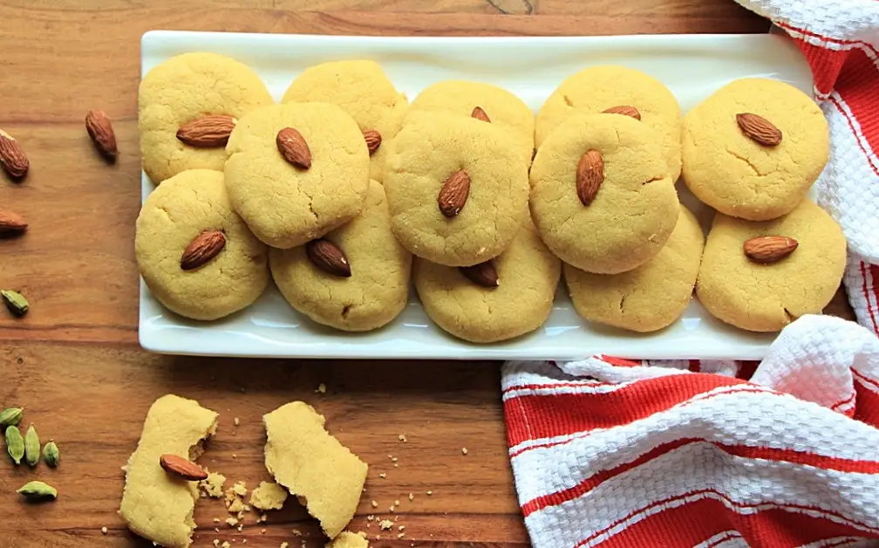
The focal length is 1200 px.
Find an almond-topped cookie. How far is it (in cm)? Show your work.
Pixel: (602, 194)
Edges: (582, 114), (622, 270)
Apparent size = sqrt((622 - 582)^2 + (270 - 114)^2) = 161 px
Actual size ≈ 6.4 cm
Distance from the camera = focal length * actual size / apparent size = 1200 * 6.4 / 161 = 47.7 cm
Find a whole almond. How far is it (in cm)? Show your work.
Pixel: (207, 131)
Edges: (177, 137), (234, 126)
Apparent size = sqrt((234 - 177)^2 + (137 - 126)^2) = 58 px
Actual size ≈ 2.4 cm
Distance from the camera = focal length * actual size / apparent size = 1200 * 2.4 / 58 = 49.7 cm
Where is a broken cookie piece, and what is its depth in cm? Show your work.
Pixel: (314, 464)
Edges: (277, 410), (349, 521)
Apparent size = sqrt((349 - 277)^2 + (521 - 410)^2) = 132 px
Actual size ≈ 5.6 cm
Distance from the camera = focal length * actual size / apparent size = 1200 * 5.6 / 132 = 50.9 cm
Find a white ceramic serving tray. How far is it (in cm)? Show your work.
Pixel: (530, 84)
Edges: (145, 290), (809, 89)
Apparent size = sqrt((809 - 145)^2 + (290 - 89)^2) = 694 px
Actual size ≈ 29.9 cm
Distance from the camera = focal length * actual size / apparent size = 1200 * 29.9 / 694 = 51.7 cm
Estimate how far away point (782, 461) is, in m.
0.494
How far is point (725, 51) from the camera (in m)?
0.527
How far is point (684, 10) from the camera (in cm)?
54.5
